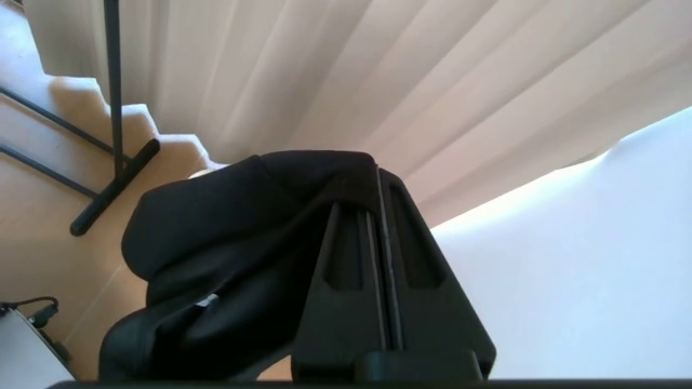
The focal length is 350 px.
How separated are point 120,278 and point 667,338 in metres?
1.295

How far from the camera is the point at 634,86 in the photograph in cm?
67.9

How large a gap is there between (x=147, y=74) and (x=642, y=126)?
1358 millimetres

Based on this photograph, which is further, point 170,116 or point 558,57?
point 170,116

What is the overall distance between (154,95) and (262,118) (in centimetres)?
36.5

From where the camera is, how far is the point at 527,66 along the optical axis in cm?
69.3

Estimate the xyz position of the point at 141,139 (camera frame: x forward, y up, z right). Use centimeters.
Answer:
(125.4, 19.8, -73.1)

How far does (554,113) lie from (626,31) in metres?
0.200

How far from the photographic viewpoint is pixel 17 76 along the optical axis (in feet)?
3.735

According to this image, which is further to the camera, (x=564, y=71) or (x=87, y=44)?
(x=87, y=44)

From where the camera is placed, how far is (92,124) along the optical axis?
1.195m

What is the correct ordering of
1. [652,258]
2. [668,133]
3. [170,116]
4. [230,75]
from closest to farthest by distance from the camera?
1. [652,258]
2. [668,133]
3. [230,75]
4. [170,116]

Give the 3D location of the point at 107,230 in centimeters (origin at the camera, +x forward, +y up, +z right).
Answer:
(109.5, -11.3, -74.6)

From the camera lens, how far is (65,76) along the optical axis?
116.9cm

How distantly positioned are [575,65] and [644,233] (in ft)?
1.111

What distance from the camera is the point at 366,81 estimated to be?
84.2 centimetres

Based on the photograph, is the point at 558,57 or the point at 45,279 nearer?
the point at 558,57

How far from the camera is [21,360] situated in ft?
2.359

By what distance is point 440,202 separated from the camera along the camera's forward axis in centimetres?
113.1

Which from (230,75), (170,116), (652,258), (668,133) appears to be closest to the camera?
(652,258)

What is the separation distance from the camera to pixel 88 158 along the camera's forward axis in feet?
3.763

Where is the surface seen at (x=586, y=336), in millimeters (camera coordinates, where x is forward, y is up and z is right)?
(631, -258, 439)

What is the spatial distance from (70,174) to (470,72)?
121.1cm
